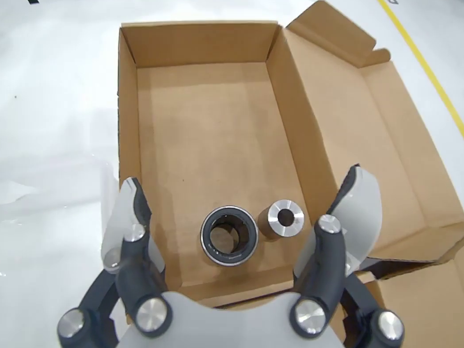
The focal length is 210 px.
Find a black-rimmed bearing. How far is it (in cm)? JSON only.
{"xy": [233, 221], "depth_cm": 21.1}
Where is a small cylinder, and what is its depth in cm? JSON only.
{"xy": [284, 218], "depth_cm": 22.7}
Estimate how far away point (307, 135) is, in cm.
26.2
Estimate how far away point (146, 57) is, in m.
0.299
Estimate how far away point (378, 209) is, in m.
0.088
